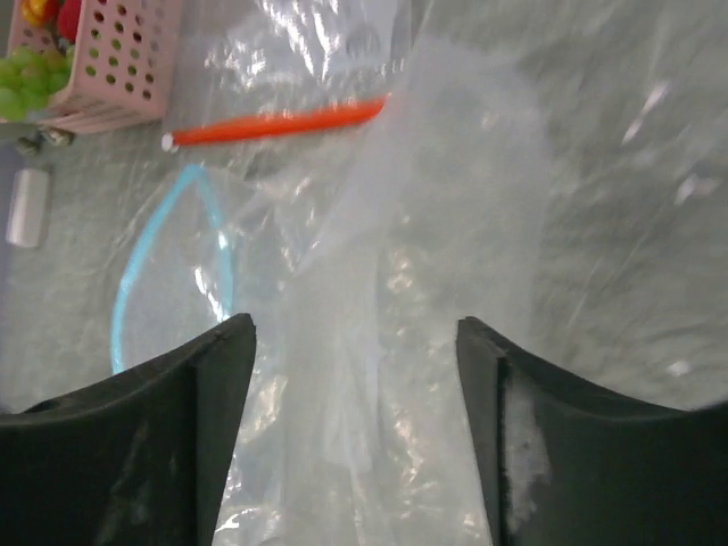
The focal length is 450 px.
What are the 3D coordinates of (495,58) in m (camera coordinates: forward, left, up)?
(0.221, -0.061, 0.105)

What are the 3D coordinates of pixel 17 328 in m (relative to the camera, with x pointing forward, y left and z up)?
(0.626, 0.503, -0.083)

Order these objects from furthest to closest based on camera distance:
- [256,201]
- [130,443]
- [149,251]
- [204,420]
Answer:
[149,251], [256,201], [204,420], [130,443]

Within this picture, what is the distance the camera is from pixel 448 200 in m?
0.229

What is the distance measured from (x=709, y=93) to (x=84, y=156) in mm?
604

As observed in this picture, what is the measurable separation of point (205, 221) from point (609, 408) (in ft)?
1.127

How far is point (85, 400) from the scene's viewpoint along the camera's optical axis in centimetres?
7.2

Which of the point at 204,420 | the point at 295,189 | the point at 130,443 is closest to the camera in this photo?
the point at 130,443

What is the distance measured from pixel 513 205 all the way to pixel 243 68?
9.97 inches

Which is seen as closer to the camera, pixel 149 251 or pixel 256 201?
pixel 256 201

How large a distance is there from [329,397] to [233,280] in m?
0.123

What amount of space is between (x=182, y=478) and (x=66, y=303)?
54.7cm

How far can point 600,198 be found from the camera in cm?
18.5

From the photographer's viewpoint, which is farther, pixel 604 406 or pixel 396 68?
pixel 396 68

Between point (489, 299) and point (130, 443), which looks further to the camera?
point (489, 299)

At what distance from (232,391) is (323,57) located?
24.8cm

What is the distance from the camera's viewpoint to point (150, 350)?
0.395m

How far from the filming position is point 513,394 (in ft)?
0.292

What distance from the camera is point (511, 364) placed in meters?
0.094

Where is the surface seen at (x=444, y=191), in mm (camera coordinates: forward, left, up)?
(231, -37, 40)

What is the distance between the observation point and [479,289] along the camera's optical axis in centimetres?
21.4

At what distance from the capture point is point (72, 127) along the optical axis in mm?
495

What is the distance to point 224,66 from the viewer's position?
0.366 meters
